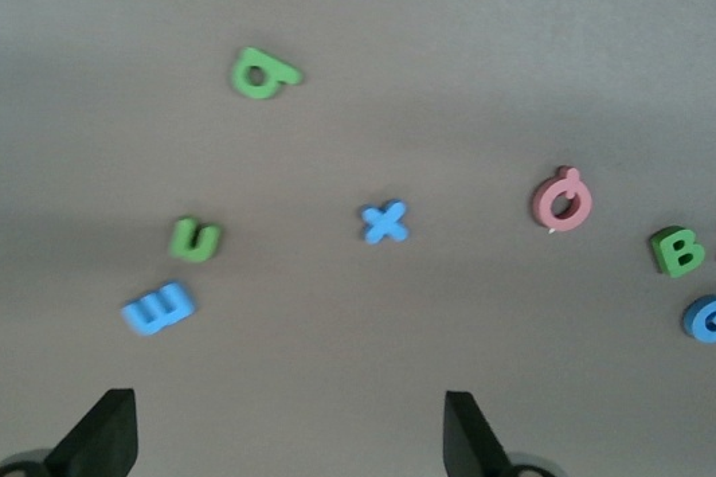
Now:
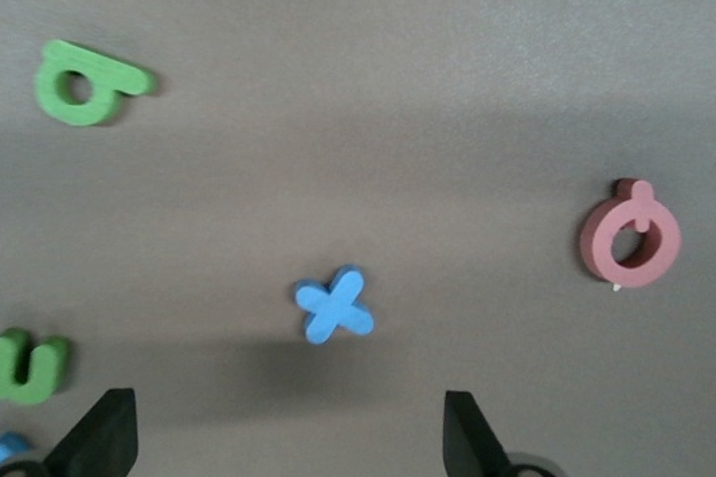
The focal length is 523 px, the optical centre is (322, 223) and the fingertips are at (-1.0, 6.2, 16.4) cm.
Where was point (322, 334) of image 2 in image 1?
[375, 238]
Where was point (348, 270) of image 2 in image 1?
[396, 202]
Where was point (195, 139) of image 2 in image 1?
[319, 112]
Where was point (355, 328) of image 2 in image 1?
[395, 237]
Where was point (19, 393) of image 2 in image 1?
[188, 254]
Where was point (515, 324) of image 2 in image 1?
[488, 246]
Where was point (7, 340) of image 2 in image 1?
[186, 222]
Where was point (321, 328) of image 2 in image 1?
[375, 235]
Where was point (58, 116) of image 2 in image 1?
[243, 92]
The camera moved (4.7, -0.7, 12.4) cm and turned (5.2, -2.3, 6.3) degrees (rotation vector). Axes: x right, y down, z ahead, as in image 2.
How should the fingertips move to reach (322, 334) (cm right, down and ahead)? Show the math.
Match in image 1: (375, 238)
Lens distortion: small
Without the rotation = (375, 238) rotated by (-5.2, 2.3, -6.3) degrees = (401, 279)
Disparity in x = 401 - 322 = 79 px
Pixels from centre = 401 - 322 = 79 px
Depth = (focal length * move right - pixels from centre * move ahead) / disparity = (523 * 4.7 - 79 * 12.4) / 79 = (2458.1 - 979.6) / 79 = 1478.5 / 79 = 18.7 cm
Right of the camera = (x - centre x) * depth / focal length = (322 - 322) * 18.7 / 523 = 0.0 cm
Down from the camera = (y - centre y) * depth / focal length = (334 - 223) * 18.7 / 523 = 4.0 cm
From the fingertips = (right, down, depth) - fingertips = (0.0, 4.0, 18.7) - (-1.0, 6.2, 16.4) = (1.0, -2.2, 2.3) cm
Would the fingertips close on that exact spot? no
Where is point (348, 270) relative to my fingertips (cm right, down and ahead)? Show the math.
Match in image 1: (396, 202)
Lens distortion: small
Without the rotation = (396, 202) rotated by (-5.2, 2.3, -6.3) degrees = (417, 240)
Disparity in x = 417 - 348 = 69 px
Pixels from centre = 417 - 322 = 95 px
Depth = (focal length * move right - pixels from centre * move ahead) / disparity = (523 * 4.7 - 95 * 12.4) / 69 = (2458.1 - 1178) / 69 = 1280.1 / 69 = 18.6 cm
Right of the camera = (x - centre x) * depth / focal length = (348 - 322) * 18.6 / 523 = 0.9 cm
Down from the camera = (y - centre y) * depth / focal length = (270 - 223) * 18.6 / 523 = 1.7 cm
From the fingertips = (right, down, depth) - fingertips = (0.9, 1.7, 18.6) - (-1.0, 6.2, 16.4) = (1.9, -4.5, 2.2) cm
Would the fingertips close on that exact spot? no
